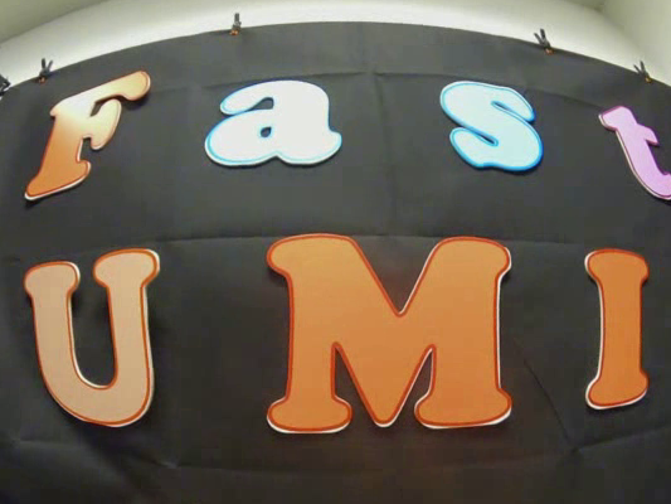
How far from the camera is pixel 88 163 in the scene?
0.748 metres

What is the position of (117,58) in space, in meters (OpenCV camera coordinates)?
(-0.572, -0.650, 0.890)

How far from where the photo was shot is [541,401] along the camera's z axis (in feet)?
1.822

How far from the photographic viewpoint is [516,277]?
61.2cm

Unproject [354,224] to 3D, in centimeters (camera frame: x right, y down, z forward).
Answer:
(3.1, -5.1, 65.9)

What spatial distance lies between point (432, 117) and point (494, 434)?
25.55 inches

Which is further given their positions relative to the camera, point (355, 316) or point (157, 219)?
point (157, 219)

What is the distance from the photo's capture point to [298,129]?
2.440 feet

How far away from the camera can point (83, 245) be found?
0.669 meters

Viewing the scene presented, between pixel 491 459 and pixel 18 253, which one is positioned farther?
pixel 18 253

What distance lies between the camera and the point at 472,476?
1.729ft

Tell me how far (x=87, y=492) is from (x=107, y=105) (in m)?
0.977

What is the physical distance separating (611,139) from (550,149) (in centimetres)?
20.3

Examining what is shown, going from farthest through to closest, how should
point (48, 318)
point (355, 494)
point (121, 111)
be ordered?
point (121, 111)
point (48, 318)
point (355, 494)

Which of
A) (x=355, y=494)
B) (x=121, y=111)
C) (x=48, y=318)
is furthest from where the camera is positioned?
(x=121, y=111)

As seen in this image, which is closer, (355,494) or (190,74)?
(355,494)

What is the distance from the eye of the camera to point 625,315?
1.952 ft

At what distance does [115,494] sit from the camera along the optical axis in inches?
21.04

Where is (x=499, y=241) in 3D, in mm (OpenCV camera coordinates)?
(274, -29, 641)

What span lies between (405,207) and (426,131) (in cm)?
19.1

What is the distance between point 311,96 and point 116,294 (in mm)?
570

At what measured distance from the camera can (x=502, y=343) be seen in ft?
1.911

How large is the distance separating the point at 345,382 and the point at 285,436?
137 millimetres
